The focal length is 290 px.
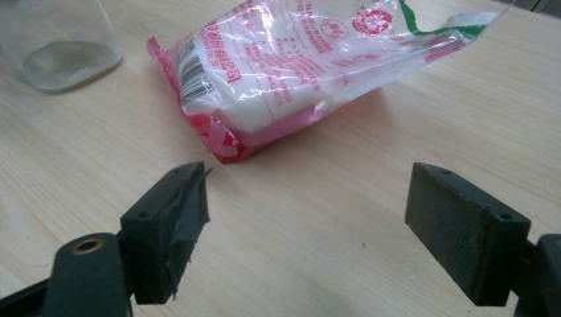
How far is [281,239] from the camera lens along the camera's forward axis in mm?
154

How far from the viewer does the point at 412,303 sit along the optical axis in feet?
0.452

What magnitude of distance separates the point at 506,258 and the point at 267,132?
11.7cm

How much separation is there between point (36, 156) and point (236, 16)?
15.2cm

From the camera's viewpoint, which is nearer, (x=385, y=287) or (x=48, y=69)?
(x=385, y=287)

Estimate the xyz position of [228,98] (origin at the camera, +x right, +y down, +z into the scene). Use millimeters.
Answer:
(-27, -32, 153)

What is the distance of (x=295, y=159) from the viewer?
0.189 meters

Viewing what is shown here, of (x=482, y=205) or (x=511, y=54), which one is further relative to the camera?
(x=511, y=54)

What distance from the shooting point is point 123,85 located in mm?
223

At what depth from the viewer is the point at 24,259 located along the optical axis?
0.452ft

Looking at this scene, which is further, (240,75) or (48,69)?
(48,69)

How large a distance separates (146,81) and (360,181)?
0.593 ft

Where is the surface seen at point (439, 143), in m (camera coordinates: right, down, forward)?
(0.117, -0.011, 0.209)

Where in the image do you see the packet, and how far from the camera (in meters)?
(298, 60), 0.170 meters

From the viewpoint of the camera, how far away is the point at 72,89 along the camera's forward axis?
215 millimetres

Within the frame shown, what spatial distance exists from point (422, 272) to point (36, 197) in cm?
21.2

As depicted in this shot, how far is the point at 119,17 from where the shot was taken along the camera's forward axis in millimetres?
288

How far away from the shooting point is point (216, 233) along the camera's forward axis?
15.3 cm
